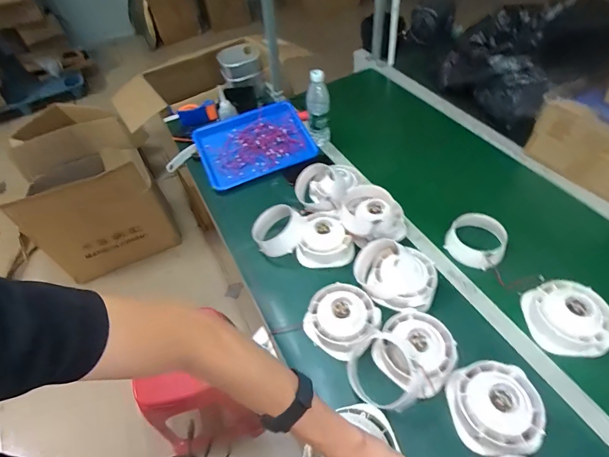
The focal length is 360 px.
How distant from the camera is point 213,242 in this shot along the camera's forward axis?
6.196 ft

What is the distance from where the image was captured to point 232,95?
50.46 inches

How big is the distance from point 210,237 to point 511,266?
1383mm

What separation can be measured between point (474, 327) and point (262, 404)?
0.51 metres

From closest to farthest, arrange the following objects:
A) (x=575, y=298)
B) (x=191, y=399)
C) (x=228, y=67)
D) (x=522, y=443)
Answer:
(x=522, y=443) → (x=575, y=298) → (x=191, y=399) → (x=228, y=67)

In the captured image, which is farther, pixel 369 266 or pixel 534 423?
pixel 369 266

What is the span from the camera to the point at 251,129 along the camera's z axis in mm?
1140

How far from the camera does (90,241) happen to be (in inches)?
64.14

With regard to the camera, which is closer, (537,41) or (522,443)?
(522,443)

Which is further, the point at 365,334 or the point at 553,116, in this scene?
the point at 553,116

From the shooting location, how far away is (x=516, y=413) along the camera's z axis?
1.851ft

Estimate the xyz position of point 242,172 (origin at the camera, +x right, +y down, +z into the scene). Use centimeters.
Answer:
(-19.1, -17.1, 108.8)

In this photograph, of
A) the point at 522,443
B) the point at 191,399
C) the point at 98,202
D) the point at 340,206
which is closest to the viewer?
the point at 522,443

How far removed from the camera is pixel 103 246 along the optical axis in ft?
5.51

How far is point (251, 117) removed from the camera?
3.731 feet

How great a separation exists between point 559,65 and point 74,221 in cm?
183.5

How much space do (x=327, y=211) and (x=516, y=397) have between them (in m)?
0.53

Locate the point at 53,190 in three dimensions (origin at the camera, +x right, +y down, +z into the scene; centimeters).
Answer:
(-97.1, -14.8, 137.6)

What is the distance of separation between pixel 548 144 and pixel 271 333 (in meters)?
0.85

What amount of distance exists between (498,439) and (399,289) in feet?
0.94

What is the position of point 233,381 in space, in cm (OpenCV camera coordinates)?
(-7.4, 15.8, 36.9)

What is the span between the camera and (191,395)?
1.00 metres

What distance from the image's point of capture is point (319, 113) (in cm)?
104.9
